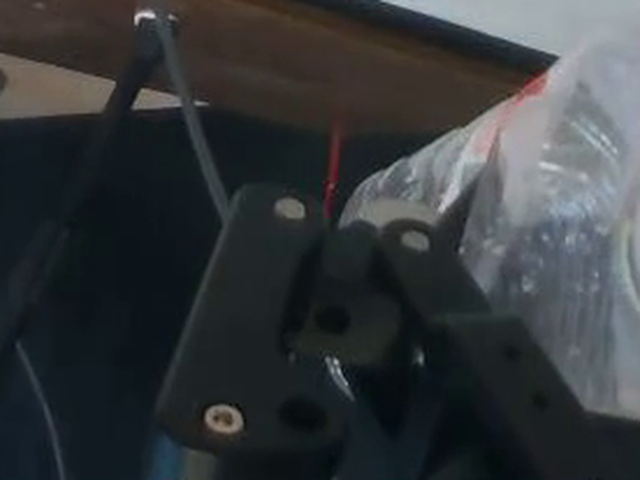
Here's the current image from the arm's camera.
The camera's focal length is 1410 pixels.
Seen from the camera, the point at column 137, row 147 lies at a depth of 5 ft.
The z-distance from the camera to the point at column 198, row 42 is 3 ft.
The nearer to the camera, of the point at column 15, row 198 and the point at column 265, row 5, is the point at column 265, row 5.
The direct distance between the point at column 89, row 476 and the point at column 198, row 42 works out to 3 ft.
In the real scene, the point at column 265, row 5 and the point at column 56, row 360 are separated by 3 ft, point to point.
